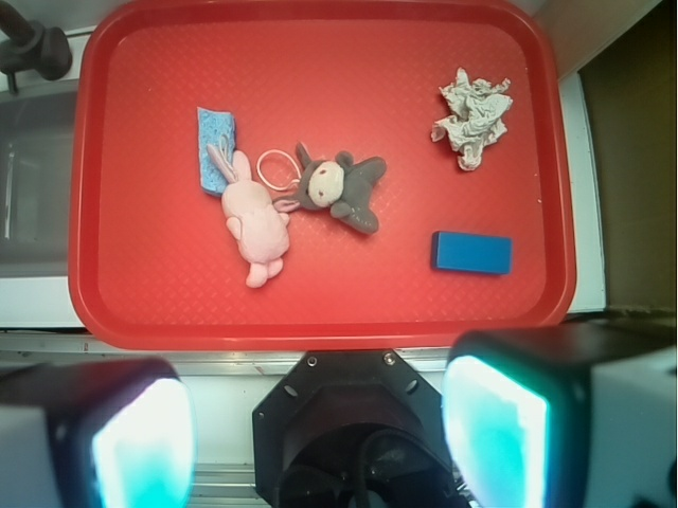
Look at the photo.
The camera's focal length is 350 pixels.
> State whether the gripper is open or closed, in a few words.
It is open
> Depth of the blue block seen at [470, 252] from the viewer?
279 millimeters
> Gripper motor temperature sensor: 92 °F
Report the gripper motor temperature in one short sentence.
The gripper motor temperature is 92 °F.
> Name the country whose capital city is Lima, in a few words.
Peru
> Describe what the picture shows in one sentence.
A red tray holds a pink bunny plush, a grey plush animal, a blue sponge, a blue block and a crumpled piece of pale paper, with a robot gripper at the bottom of the view.
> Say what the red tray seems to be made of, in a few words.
Textured plastic
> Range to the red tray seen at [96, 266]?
283 millimeters
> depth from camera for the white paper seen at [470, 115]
269 millimeters
